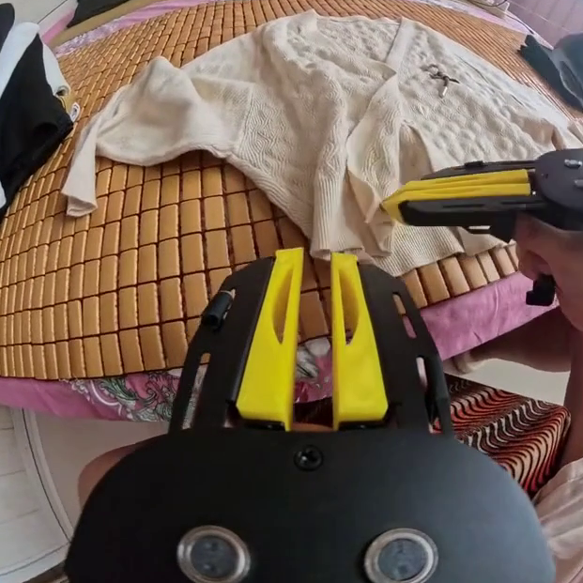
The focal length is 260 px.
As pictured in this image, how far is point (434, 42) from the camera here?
0.37 metres

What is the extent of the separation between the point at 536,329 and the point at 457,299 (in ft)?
1.52

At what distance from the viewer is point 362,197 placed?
0.853ft

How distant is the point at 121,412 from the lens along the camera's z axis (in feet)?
0.87

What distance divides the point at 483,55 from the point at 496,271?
0.67m

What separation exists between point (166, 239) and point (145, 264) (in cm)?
3.6

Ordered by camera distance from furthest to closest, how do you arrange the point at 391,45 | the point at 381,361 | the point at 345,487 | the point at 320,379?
the point at 391,45, the point at 320,379, the point at 381,361, the point at 345,487

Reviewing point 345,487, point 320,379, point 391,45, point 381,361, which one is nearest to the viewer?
point 345,487

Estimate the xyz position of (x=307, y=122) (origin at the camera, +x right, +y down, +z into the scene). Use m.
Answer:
(0.017, -0.218, 0.298)

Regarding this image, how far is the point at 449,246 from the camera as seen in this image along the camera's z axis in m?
0.26

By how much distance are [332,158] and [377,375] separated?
0.859ft

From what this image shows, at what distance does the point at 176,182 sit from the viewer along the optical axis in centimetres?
29.5

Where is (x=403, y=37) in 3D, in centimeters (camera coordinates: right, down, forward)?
(24.3, -57.1, 38.1)

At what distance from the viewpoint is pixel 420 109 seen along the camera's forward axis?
30.7 centimetres

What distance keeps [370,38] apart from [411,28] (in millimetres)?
155

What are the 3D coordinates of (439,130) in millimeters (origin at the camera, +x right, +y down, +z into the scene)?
(213, -228, 296)

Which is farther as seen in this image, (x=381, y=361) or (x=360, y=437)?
(x=381, y=361)

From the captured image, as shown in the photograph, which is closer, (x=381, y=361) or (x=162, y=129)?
(x=381, y=361)

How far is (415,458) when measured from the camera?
4.8 centimetres

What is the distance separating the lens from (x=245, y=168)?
285mm

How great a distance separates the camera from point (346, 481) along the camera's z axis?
0.05 meters

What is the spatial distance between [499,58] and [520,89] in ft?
0.61

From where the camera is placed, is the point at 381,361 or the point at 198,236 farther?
the point at 198,236
